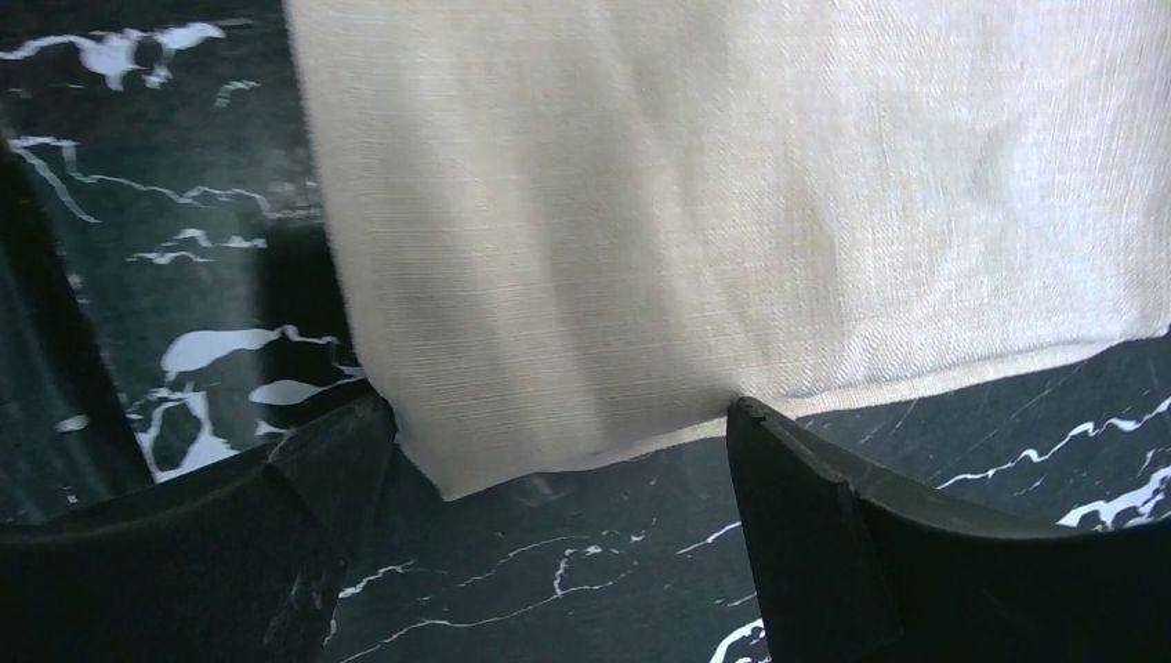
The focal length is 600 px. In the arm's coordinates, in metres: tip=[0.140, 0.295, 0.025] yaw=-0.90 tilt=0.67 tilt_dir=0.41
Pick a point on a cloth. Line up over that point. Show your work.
Cloth: pixel (807, 203)
Spot straight below the gripper: (553, 406)
Gap right in the picture ≈ 0.066 m
Gap up in the picture ≈ 0.050 m
Picture right, in the arm's axes = (cos(yaw), sin(yaw)) = (cos(-0.90), sin(-0.90)) = (0.622, -0.783)
Picture up, in the arm's axes = (-sin(yaw), cos(yaw)) = (0.783, 0.622)
Move = gap right × picture right + gap up × picture up = 0.066 × (0.622, -0.783) + 0.050 × (0.783, 0.622) = (0.080, -0.021) m
Goal = tip + move = (0.140, 0.295) + (0.080, -0.021) = (0.220, 0.274) m
Length of the move = √(0.080² + (-0.021)²) = 0.083 m
Lined up before the move (within 0.02 m)? 0.083 ≥ 0.02, so no
